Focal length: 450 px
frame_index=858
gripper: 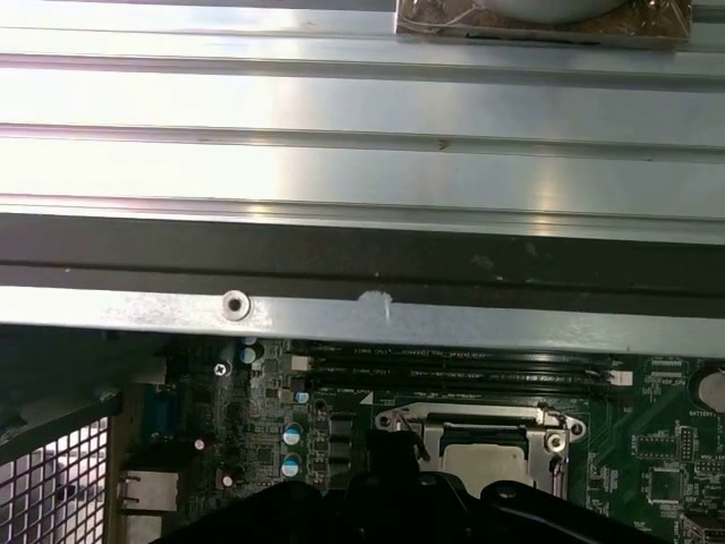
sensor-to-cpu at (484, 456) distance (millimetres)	211
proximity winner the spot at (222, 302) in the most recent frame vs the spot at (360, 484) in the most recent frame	spot at (222, 302) in the most recent frame
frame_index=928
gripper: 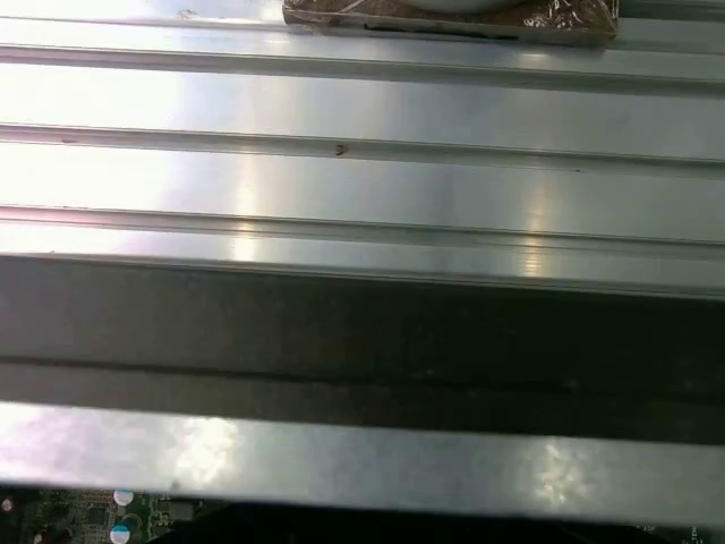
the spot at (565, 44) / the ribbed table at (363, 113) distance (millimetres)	105
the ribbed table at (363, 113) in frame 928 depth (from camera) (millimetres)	217
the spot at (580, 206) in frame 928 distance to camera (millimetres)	214
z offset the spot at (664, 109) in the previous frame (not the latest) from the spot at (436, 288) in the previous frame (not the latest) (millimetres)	174
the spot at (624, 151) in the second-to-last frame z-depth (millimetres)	248
